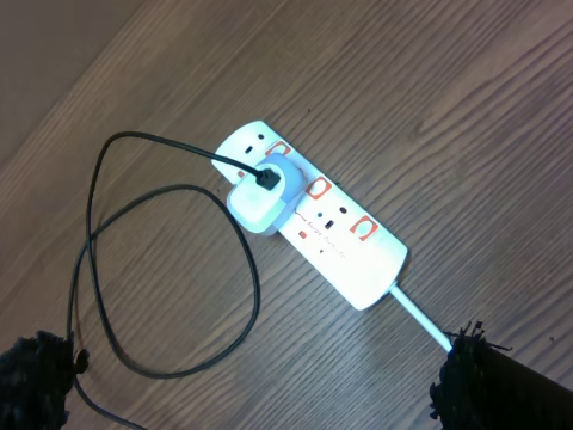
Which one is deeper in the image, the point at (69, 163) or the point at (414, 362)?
It's the point at (69, 163).
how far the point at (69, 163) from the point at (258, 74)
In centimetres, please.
Straight line: 26.6 cm.
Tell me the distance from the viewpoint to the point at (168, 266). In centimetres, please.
Close to 40.6 cm.
